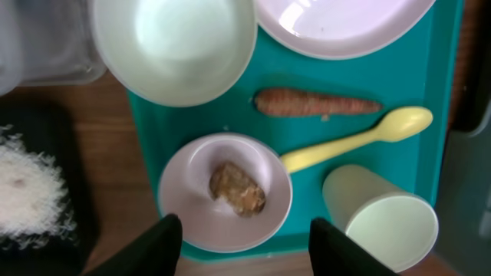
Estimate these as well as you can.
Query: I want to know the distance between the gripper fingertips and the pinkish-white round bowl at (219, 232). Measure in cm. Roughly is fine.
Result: 17 centimeters
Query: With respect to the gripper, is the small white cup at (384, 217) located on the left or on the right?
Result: Right
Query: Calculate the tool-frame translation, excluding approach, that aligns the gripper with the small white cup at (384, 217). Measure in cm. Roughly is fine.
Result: 11 centimeters right, 7 centimeters down
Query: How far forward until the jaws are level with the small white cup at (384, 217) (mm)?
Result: 80 millimeters
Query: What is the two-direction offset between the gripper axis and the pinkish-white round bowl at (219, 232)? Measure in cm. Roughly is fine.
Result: 3 centimeters left, 12 centimeters down
